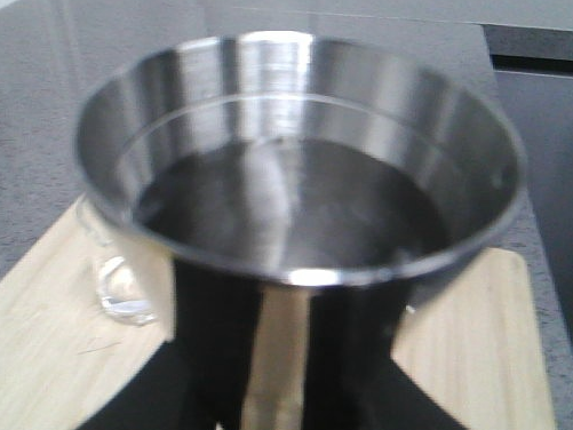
Let me know the depth of pixel column 204, row 214.
116 millimetres.
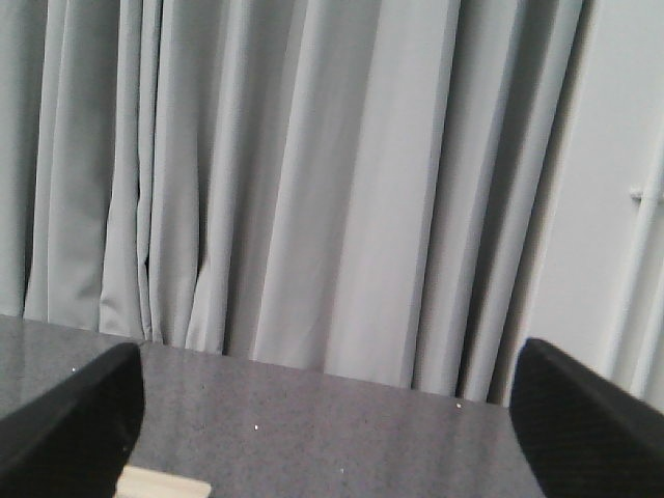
Let me know the depth of pixel column 172, row 413.
611 millimetres.
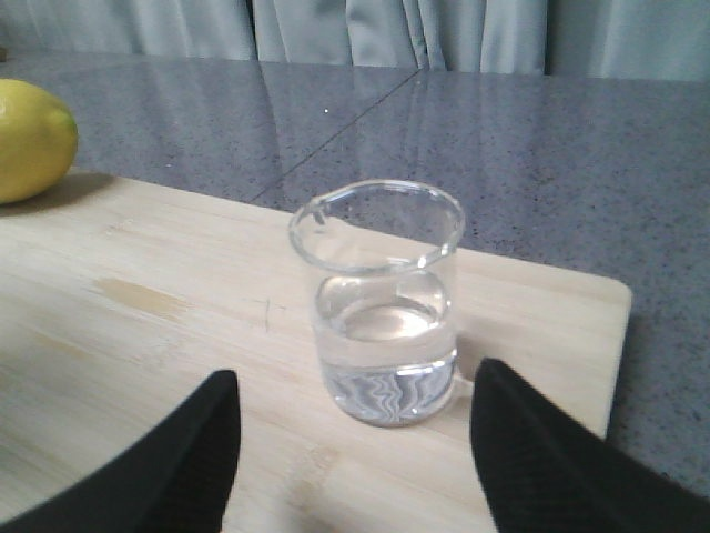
Let me know the depth of pixel column 173, row 317.
213 millimetres.
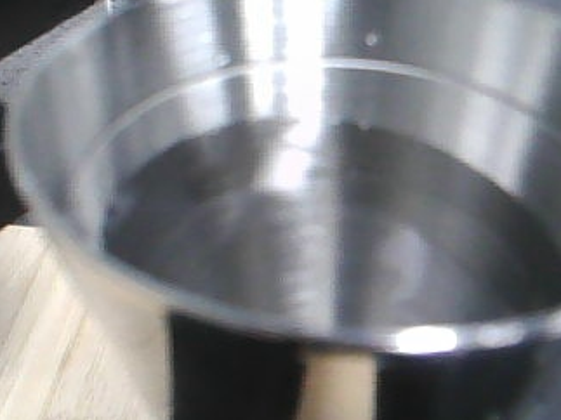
Let me know the depth of pixel column 179, row 245.
112 millimetres.
